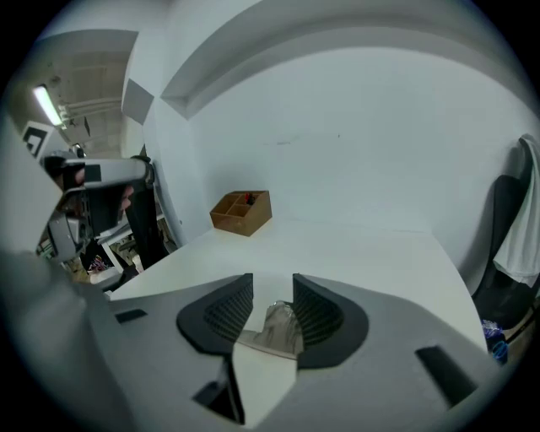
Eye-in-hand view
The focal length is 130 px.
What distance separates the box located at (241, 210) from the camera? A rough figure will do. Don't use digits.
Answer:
forty-seven centimetres
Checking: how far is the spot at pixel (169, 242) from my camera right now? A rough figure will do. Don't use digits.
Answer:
one hundred ninety-one centimetres
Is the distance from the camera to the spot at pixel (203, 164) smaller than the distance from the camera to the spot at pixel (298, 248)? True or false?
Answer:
false
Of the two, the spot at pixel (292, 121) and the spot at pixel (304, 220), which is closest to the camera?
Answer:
the spot at pixel (292, 121)
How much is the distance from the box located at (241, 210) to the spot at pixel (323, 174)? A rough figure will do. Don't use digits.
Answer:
thirty-one centimetres
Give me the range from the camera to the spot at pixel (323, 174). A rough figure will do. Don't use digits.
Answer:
thirty-eight centimetres
